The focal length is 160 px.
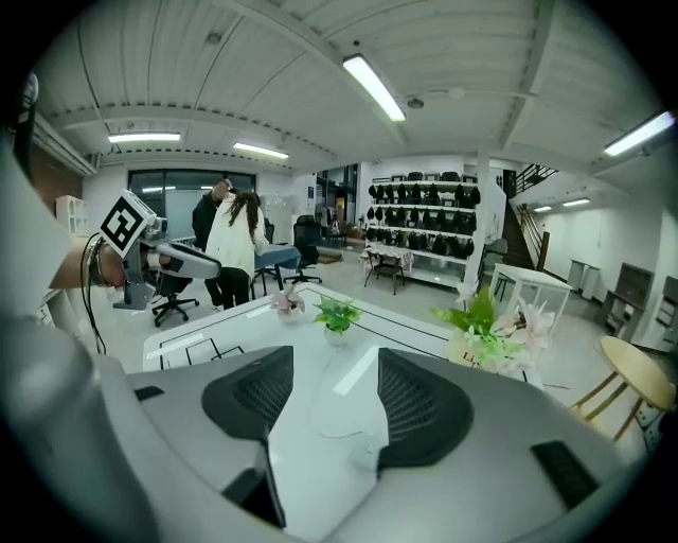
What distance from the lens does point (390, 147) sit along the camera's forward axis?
301.0 centimetres

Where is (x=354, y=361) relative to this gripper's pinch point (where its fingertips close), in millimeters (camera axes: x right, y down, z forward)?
(42, 133, 188)

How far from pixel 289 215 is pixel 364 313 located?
509.0cm

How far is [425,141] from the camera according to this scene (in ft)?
8.26

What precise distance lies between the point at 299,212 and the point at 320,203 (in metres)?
0.91

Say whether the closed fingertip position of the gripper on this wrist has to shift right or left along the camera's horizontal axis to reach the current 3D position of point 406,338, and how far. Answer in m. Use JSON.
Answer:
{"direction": "right", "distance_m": 0.176}

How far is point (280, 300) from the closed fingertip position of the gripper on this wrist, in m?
0.31

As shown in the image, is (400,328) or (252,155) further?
(252,155)

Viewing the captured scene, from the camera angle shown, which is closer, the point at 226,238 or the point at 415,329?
the point at 415,329

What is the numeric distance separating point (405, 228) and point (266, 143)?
3.62 meters

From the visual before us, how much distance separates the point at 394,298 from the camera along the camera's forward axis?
236.1 centimetres

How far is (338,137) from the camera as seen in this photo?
112.57 inches

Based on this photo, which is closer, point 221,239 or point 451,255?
point 221,239

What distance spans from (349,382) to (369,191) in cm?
333.6

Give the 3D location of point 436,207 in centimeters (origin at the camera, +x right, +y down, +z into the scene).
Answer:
(170.1, -104.8, 236.6)

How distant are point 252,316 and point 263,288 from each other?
2.23m

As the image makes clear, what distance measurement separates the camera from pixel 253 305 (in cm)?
47.7

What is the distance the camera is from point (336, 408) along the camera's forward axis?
0.20 meters

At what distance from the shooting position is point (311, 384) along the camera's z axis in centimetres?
24.0

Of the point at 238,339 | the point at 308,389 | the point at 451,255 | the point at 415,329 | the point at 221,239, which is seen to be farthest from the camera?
the point at 451,255

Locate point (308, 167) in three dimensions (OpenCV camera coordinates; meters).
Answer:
(-0.880, -3.165, 4.440)

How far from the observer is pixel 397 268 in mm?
2545

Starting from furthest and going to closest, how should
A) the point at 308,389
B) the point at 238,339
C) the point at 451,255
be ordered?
the point at 451,255, the point at 238,339, the point at 308,389

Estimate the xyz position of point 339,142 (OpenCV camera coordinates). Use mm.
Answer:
(55, -2892, 3105)

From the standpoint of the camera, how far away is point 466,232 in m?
2.20

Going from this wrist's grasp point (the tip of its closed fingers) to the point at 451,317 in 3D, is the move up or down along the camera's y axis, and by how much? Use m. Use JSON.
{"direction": "down", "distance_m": 0.039}

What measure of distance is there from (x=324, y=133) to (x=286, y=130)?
77.4cm
